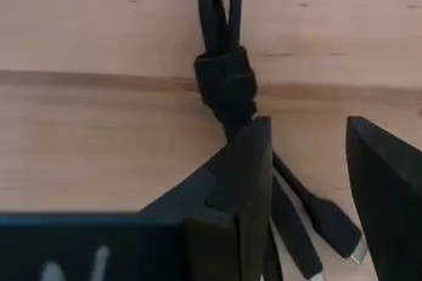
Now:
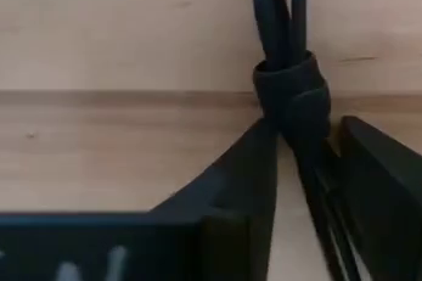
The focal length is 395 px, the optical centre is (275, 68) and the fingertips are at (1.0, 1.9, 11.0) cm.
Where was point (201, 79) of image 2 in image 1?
[140, 65]
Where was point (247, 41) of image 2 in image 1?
[187, 36]
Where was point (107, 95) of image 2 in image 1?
[52, 77]
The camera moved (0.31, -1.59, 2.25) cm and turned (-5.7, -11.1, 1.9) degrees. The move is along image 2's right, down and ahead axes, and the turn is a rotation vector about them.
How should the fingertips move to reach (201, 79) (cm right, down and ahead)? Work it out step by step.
Same point in image 1: (140, 65)
Lens distortion: small
With the camera's turn undone = (140, 65) rotated by (5.7, 11.1, -1.9) degrees = (220, 30)
Parallax in y = 30 - 79 = -49 px
Pixels from centre = 30 - 68 = -38 px
Depth = (focal length * move down - pixels from centre * move ahead) / parallax = (395 * (-1.59) - (-38) * 2.25) / (-49) = (-628.05 - (-85.5)) / (-49) = -542.55 / (-49) = 11.1 cm
Right of the camera = (x - centre x) * depth / focal length = (201 - 275) * 11.1 / 395 = -2.1 cm
Down from the camera = (y - centre y) * depth / focal length = (79 - 68) * 11.1 / 395 = 0.3 cm
Offset = (right, down, depth) - fingertips = (-2.1, 0.3, 11.1) - (1.0, 1.9, 11.0) = (-3.1, -1.6, 0.1) cm
Between the fingers? maybe
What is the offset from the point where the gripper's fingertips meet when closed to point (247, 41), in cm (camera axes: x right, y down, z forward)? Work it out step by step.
Same point in image 1: (187, 36)
Lens distortion: small
With the camera's turn undone = (187, 36) rotated by (5.7, 11.1, -1.9) degrees = (263, -1)
Parallax in y = -1 - 41 = -42 px
Pixels from centre = -1 - 68 = -69 px
Depth = (focal length * move down - pixels from centre * move ahead) / parallax = (395 * (-1.59) - (-69) * 2.25) / (-42) = (-628.05 - (-155.25)) / (-42) = -472.8 / (-42) = 11.3 cm
Right of the camera = (x - centre x) * depth / focal length = (247 - 275) * 11.3 / 395 = -0.8 cm
Down from the camera = (y - centre y) * depth / focal length = (41 - 68) * 11.3 / 395 = -0.8 cm
Offset = (right, down, depth) - fingertips = (-0.8, -0.8, 11.3) - (1.0, 1.9, 11.0) = (-1.8, -2.7, 0.3) cm
Between the fingers? no
